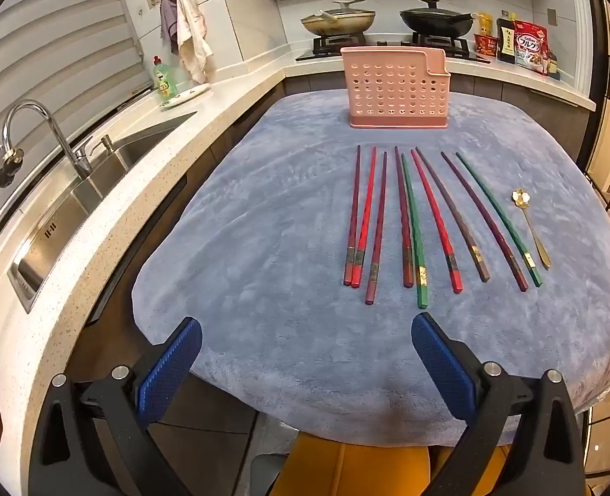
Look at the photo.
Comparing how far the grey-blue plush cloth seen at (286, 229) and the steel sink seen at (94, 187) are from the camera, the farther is the steel sink.
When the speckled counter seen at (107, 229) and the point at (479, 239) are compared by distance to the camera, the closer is the point at (479, 239).
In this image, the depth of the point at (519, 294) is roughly 179 millimeters.
